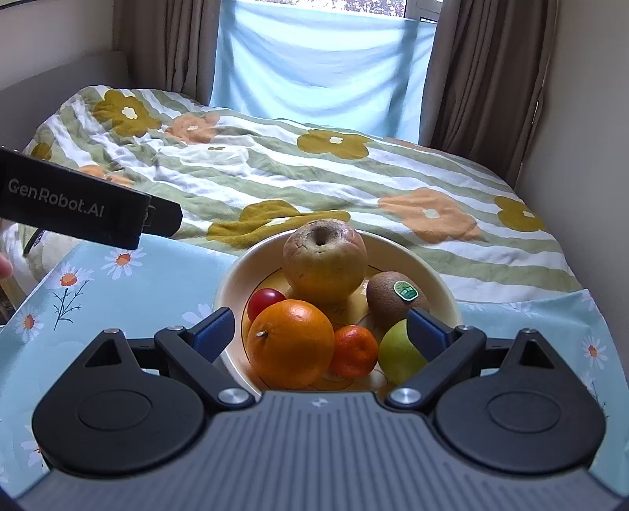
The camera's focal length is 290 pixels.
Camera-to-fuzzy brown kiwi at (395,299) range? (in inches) 8.9
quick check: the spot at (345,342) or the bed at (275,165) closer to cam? spot at (345,342)
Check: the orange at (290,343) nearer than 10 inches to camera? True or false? true
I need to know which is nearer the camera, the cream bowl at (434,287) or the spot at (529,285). cream bowl at (434,287)
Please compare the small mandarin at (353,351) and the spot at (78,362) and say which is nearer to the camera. spot at (78,362)
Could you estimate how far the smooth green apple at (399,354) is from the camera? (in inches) 7.0
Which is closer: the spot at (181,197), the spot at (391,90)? spot at (181,197)
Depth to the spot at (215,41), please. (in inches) 47.1
